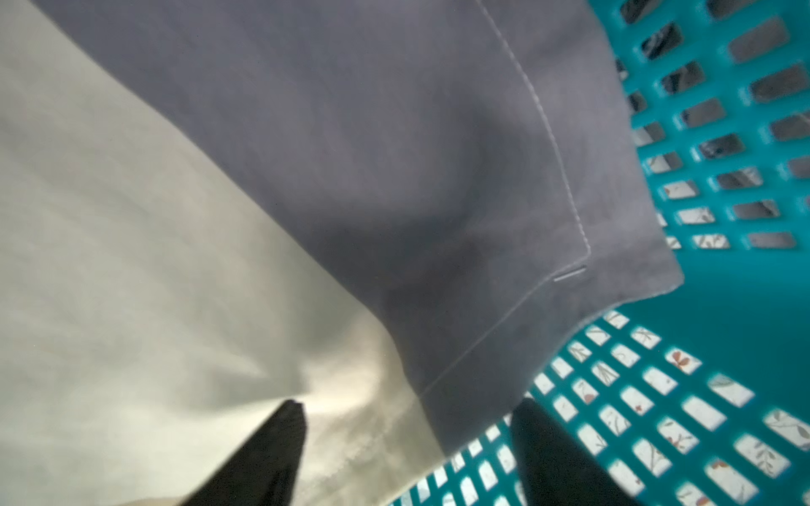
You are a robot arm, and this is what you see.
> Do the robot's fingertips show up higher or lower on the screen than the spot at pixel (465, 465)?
higher
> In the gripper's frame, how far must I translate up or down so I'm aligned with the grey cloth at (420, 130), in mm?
up by 80 millimetres
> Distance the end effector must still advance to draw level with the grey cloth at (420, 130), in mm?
27 millimetres
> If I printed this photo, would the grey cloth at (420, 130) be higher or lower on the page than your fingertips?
higher
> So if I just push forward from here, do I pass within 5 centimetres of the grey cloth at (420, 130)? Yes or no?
no
